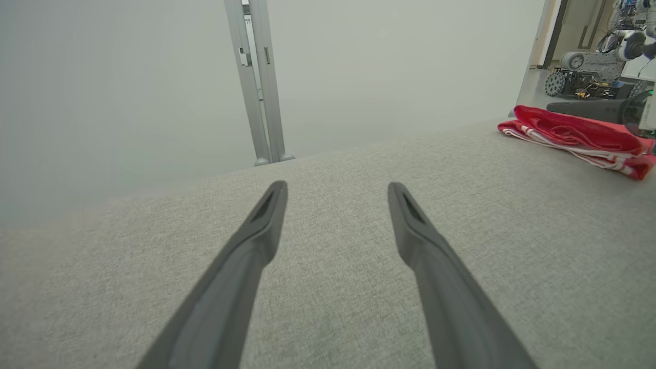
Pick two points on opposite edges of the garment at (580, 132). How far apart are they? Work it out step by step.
Physical size ≈ 5.0 cm
Opposite edges: (573, 154), (586, 118)
Size in the image = √((586 − 573)² + (154 − 118)²) = 38 px
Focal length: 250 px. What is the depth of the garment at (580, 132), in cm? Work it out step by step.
Distance = focal length × physical size ÷ size in the image = 250 × 5.0 ÷ 38 = 32.9 cm
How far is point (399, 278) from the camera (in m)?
0.171
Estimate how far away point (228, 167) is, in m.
0.645
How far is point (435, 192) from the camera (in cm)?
25.9
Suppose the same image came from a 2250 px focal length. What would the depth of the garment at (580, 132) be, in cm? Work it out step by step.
Distance = focal length × physical size ÷ size in the image = 2250 × 5.0 ÷ 38 = 296.1 cm
